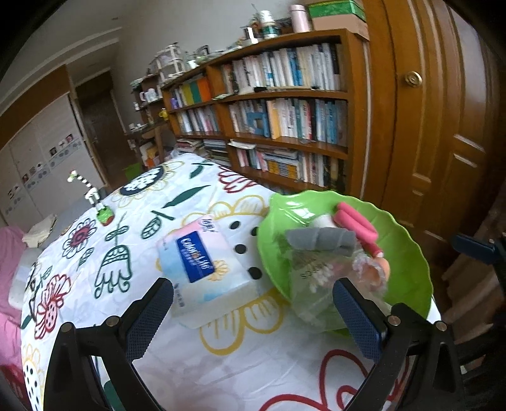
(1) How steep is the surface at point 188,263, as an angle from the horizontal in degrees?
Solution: 0
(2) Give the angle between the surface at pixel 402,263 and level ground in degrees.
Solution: 49
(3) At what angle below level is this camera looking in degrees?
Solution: 39
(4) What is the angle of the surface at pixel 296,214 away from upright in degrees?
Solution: 41
